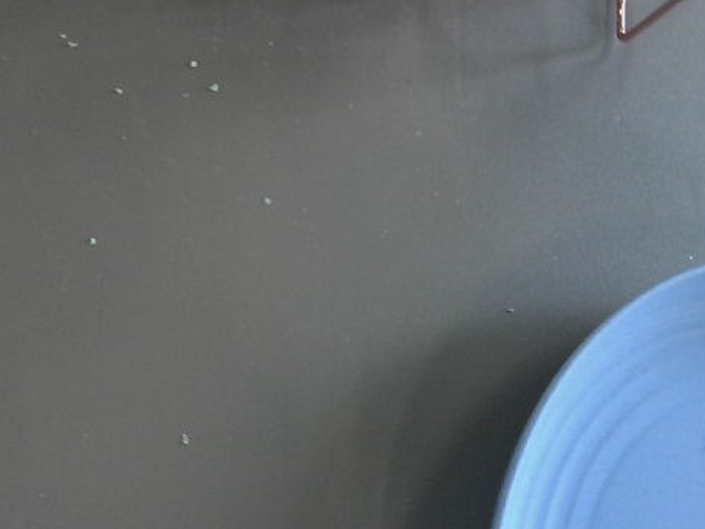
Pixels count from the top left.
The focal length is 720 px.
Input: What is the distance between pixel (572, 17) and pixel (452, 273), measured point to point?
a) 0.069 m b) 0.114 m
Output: b)
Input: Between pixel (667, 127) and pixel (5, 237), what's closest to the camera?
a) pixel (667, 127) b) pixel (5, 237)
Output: b)
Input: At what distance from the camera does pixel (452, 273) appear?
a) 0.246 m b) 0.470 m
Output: a)
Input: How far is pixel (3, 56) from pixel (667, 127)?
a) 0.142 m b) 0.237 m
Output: b)
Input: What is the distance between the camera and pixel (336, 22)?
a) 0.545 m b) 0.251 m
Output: b)
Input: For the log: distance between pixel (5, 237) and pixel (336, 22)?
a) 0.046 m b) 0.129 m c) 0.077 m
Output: b)
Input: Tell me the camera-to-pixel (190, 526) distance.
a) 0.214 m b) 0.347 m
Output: a)
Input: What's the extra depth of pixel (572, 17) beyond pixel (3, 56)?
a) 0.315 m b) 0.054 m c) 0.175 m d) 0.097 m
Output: b)
